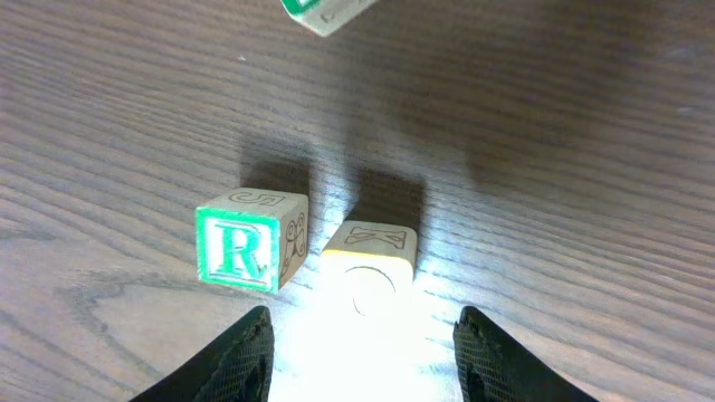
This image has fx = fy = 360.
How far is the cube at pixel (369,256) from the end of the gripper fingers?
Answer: 2.5cm
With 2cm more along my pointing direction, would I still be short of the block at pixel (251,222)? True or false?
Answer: true
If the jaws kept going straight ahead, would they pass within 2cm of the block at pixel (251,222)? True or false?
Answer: false
